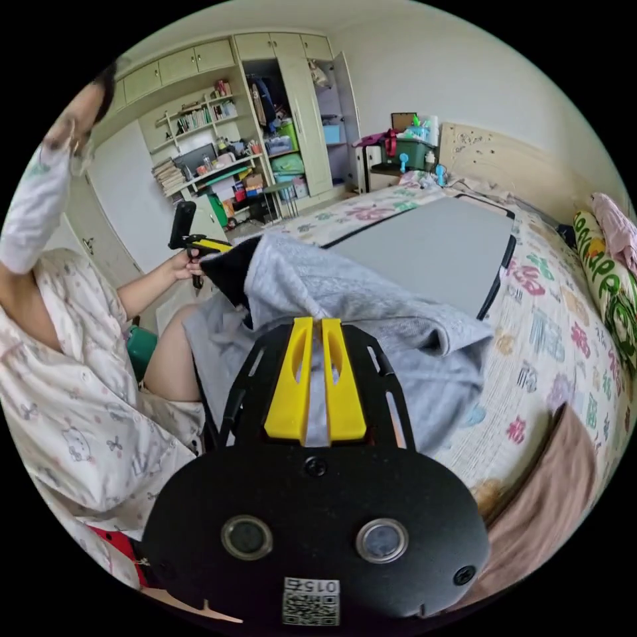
From the viewpoint of this photo, the point at (287,383) is 0.076 meters away.
Along the camera's viewing axis, the point at (253,188) is 1.780 meters out.
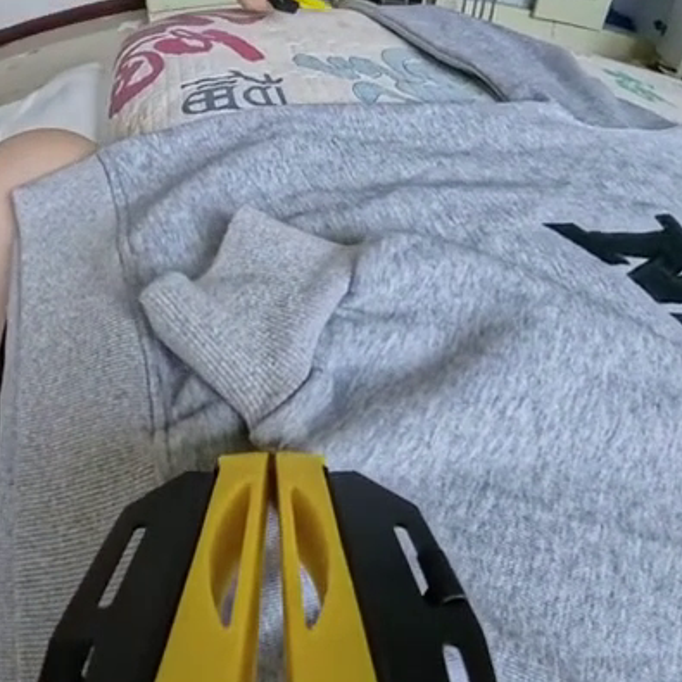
From the viewpoint of this photo, the point at (230,425) is 0.162 meters away.
Along the camera's viewing axis, the point at (549,415) is 0.180 meters out.
